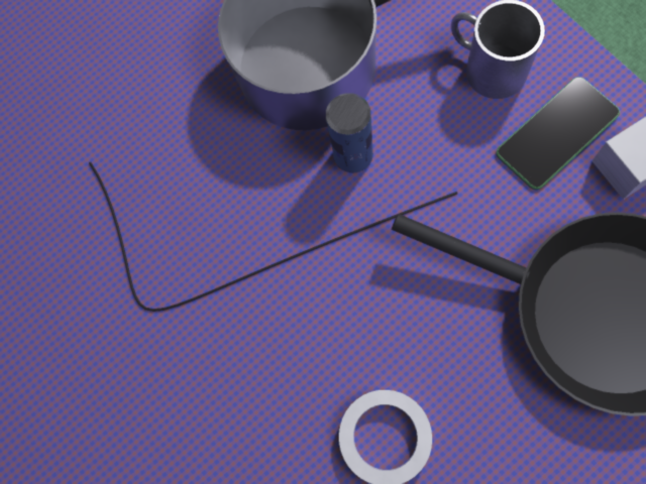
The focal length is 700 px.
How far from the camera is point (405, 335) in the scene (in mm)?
877

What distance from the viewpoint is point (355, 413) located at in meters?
0.834

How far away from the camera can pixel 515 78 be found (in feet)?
2.945

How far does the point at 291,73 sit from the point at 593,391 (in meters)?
0.572

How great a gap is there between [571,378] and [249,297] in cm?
40.9

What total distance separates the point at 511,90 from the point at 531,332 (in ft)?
1.059

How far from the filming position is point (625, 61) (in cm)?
191.2

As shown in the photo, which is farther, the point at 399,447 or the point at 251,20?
the point at 251,20

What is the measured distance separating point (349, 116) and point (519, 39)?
0.940 ft

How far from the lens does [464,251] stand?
0.839 meters

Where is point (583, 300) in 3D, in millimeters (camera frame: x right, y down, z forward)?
(322, 73, 865)

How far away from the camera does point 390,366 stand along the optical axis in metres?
0.869

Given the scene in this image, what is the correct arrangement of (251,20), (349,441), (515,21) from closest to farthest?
(349,441) → (515,21) → (251,20)

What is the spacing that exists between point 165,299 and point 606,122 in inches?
24.51

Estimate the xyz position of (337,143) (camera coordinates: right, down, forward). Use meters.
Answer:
(0.018, -0.120, 0.852)

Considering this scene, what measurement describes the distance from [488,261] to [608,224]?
160mm

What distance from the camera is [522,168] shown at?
912mm

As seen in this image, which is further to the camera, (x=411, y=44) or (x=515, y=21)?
(x=411, y=44)

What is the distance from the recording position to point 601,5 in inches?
77.23

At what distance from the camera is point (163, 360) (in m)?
0.897

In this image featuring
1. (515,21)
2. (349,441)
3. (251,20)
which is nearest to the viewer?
(349,441)

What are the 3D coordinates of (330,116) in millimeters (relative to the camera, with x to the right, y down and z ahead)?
(9, -147, 818)
